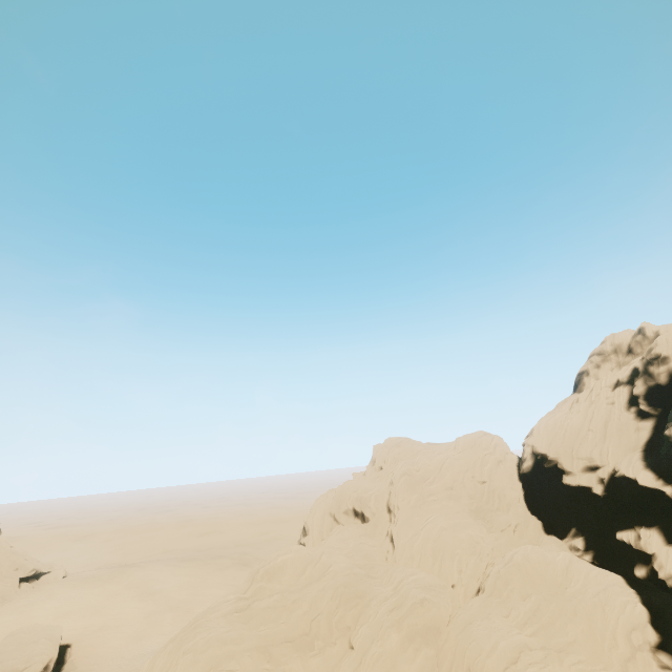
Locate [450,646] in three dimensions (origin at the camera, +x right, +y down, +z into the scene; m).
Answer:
(10.92, 29.48, 31.92)

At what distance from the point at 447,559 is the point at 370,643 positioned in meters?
14.2

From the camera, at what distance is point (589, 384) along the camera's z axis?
51688 millimetres

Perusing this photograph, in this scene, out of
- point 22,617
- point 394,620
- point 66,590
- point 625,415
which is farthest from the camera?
point 66,590

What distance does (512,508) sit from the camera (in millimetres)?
49469

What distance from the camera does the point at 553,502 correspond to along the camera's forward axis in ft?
156

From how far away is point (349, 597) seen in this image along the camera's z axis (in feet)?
119

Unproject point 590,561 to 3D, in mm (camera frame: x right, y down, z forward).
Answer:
(30384, 26875, 40094)

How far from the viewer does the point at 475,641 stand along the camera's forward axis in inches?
1221

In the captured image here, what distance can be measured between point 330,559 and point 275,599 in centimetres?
846

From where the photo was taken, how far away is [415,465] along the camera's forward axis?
56.2 m

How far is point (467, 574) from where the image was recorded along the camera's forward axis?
4169 centimetres

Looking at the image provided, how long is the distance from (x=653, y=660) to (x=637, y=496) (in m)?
13.9

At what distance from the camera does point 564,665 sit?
29.3 metres

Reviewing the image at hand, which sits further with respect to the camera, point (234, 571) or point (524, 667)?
point (234, 571)

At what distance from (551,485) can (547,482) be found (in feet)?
2.53

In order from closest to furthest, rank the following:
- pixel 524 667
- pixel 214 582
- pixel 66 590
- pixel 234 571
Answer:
pixel 524 667, pixel 66 590, pixel 214 582, pixel 234 571

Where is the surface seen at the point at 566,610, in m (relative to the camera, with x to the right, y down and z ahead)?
(22.89, 27.27, 33.38)

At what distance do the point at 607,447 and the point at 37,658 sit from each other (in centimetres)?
7236

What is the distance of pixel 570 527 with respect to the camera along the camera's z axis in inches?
1753

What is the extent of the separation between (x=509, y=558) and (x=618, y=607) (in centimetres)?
956

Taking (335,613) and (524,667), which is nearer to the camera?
(524,667)

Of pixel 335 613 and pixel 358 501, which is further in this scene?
pixel 358 501
